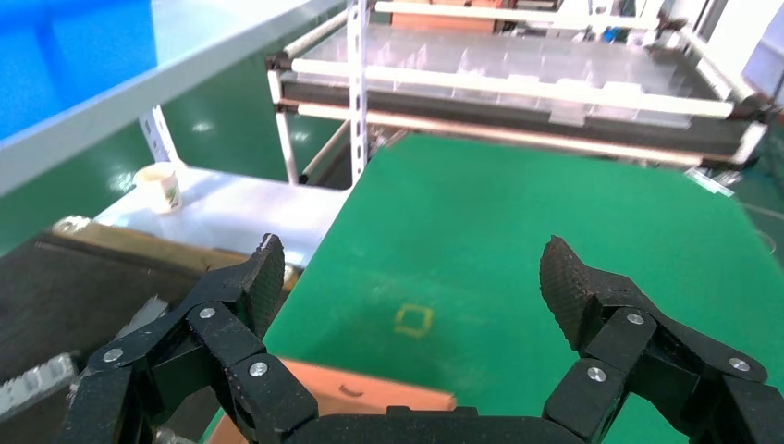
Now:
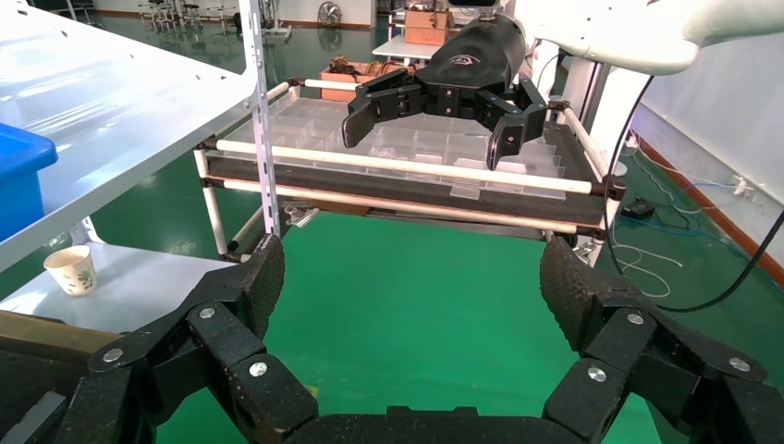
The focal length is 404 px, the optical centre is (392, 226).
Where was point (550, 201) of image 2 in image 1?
[670, 129]
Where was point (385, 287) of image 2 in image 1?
[491, 211]
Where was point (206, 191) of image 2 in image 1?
[279, 118]
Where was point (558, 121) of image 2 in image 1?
[670, 44]
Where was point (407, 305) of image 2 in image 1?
[517, 231]
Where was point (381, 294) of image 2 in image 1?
[487, 218]
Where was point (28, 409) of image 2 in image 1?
[134, 314]
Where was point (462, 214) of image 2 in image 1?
[563, 142]
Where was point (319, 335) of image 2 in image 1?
[424, 256]
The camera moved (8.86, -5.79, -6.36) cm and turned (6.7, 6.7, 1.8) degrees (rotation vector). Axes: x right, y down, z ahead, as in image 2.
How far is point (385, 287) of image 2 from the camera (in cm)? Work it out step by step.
Match in image 1: (491, 211)
Lens distortion: small
With the camera's turn undone = (491, 211) rotated by (-6.7, -6.7, -1.8) degrees = (442, 256)
Disparity in x = 442 - 385 = 57 px
Pixels from centre = 442 - 392 = 50 px
Depth = (focal length * move right - pixels from centre * move ahead) / disparity = (404 * 8.86 - 50 * (-6.36)) / 57 = (3579.44 - (-318)) / 57 = 3897.44 / 57 = 68.4 cm
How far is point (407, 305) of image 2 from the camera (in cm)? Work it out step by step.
Match in image 1: (517, 231)
Lens distortion: small
With the camera's turn undone = (517, 231) rotated by (-6.7, -6.7, -1.8) degrees = (468, 275)
Disparity in x = 468 - 407 = 61 px
Pixels from centre = 468 - 392 = 76 px
Depth = (focal length * move right - pixels from centre * move ahead) / disparity = (404 * 8.86 - 76 * (-6.36)) / 61 = (3579.44 - (-483.36)) / 61 = 4062.8 / 61 = 66.6 cm
